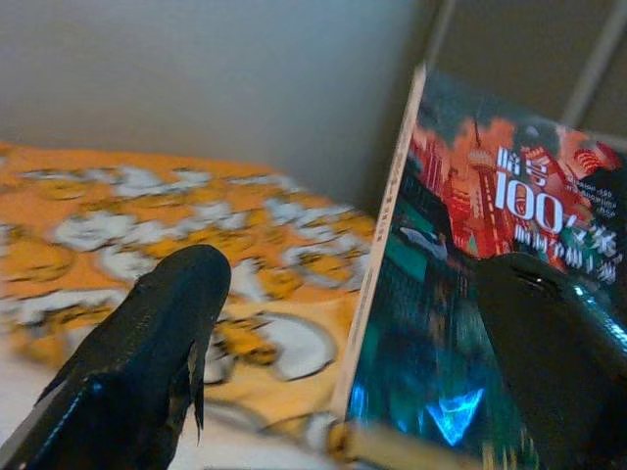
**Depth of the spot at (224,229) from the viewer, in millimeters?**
about 870 millimeters

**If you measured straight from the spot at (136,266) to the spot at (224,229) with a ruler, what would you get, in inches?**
about 9.2 inches

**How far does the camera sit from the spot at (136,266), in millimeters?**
about 670 millimeters

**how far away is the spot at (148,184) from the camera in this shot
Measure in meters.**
about 0.987 meters

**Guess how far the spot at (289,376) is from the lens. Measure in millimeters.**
about 470 millimeters

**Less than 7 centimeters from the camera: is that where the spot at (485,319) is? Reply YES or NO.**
NO

